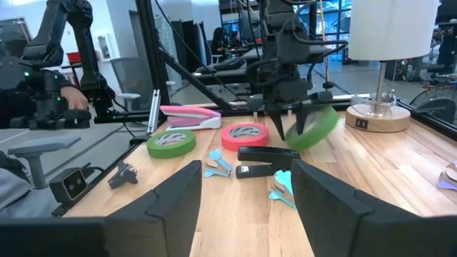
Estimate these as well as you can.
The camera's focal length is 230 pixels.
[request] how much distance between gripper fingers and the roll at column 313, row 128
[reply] roughly 387 mm
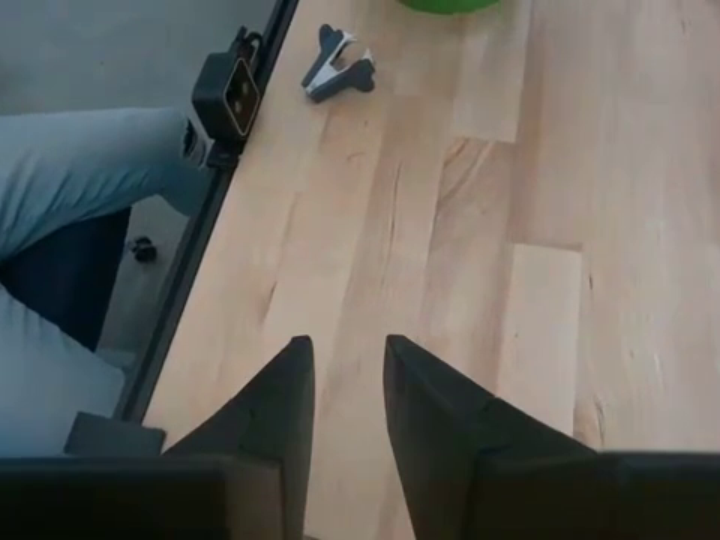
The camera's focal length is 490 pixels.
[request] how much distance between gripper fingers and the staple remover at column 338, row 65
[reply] roughly 319 mm
